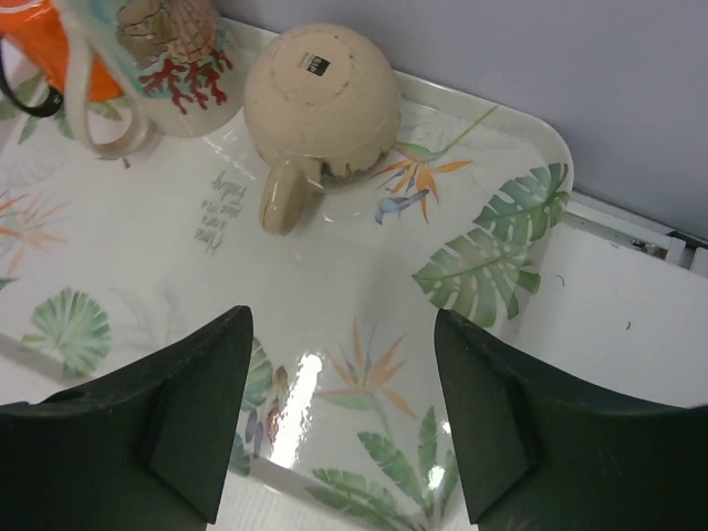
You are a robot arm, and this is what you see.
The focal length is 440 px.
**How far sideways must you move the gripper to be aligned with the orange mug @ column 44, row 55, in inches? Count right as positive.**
-8.4

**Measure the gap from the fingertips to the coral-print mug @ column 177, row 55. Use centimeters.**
21.8

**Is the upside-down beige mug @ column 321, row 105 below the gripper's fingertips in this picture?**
no

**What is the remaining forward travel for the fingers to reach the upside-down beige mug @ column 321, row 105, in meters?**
0.140

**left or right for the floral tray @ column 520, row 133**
right

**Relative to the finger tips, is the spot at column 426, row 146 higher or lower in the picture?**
higher

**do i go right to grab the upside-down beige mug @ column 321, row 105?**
no

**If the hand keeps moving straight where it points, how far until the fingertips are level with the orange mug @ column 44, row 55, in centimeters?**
22.5

